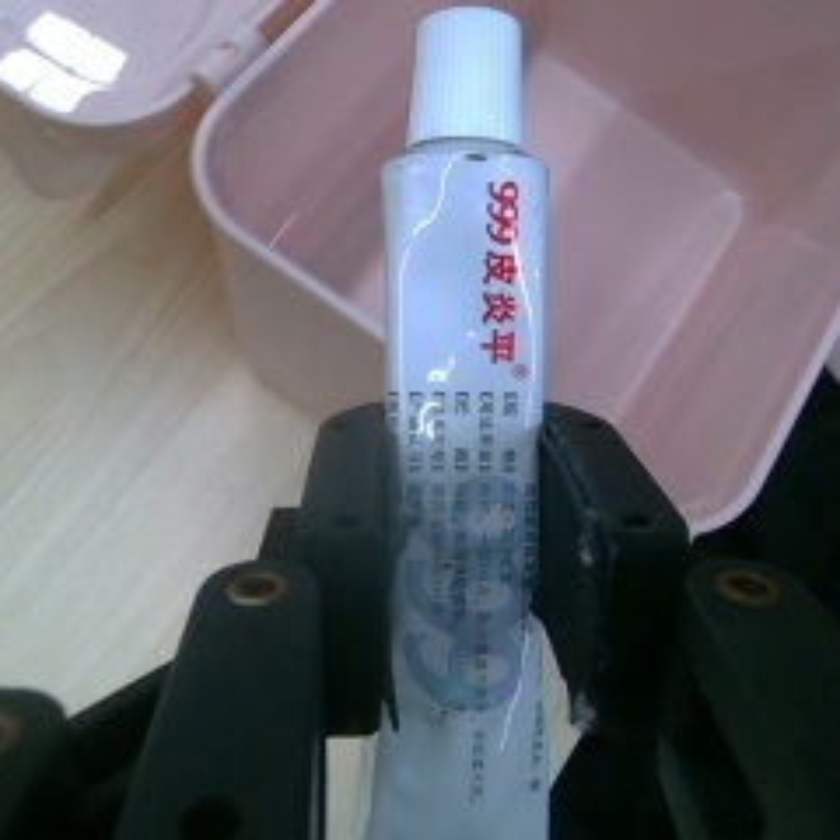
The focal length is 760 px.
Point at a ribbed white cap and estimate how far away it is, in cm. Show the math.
Position in the image: (467, 78)
Endpoints: (414, 77), (519, 77)
Size in the image = 519 − 414 = 105 px
Real size ≈ 1.4 cm
Distance = focal length × real size ÷ size in the image = 760 × 1.4 ÷ 105 = 10.1 cm
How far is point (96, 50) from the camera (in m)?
0.189
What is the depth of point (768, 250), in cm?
30.9
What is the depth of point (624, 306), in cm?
32.7
